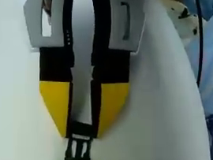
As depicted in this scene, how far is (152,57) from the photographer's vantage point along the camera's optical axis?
19.8cm

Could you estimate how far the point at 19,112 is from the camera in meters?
0.13

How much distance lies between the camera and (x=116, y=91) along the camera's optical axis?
4.57 inches

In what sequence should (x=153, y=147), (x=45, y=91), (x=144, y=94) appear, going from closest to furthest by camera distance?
(x=45, y=91) < (x=153, y=147) < (x=144, y=94)

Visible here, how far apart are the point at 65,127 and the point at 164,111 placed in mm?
104

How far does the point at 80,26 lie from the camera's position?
7.72 inches

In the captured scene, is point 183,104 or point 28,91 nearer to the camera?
point 28,91

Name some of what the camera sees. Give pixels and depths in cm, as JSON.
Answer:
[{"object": "black plastic buckle", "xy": [80, 149], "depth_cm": 12.6}]

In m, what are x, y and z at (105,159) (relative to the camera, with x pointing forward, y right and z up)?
(0.131, 0.002, -0.067)

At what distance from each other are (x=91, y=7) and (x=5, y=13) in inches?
4.64

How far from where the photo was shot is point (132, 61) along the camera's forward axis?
0.19 metres

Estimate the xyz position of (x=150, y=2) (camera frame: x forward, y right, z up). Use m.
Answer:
(0.265, 0.081, 0.134)

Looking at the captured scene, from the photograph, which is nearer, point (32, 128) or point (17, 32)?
point (32, 128)

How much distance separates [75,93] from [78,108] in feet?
0.05

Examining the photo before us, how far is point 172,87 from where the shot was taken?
7.26 inches

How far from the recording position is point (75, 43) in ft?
0.59

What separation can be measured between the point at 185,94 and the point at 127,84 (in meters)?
0.11

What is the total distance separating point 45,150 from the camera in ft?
0.40
